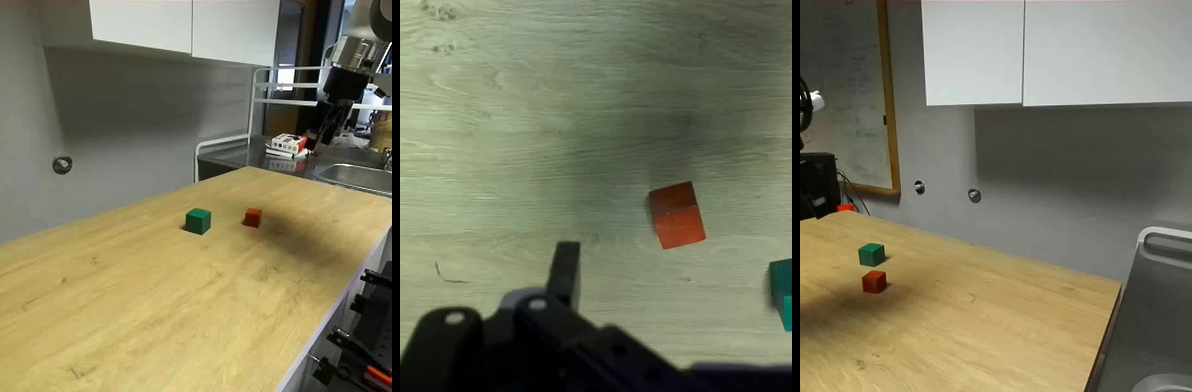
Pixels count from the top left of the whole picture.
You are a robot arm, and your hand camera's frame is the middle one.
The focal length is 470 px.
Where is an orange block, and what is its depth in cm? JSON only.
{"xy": [677, 217], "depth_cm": 41.4}
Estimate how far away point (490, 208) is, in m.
0.435
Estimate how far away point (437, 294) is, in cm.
50.0
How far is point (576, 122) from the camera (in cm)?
38.5
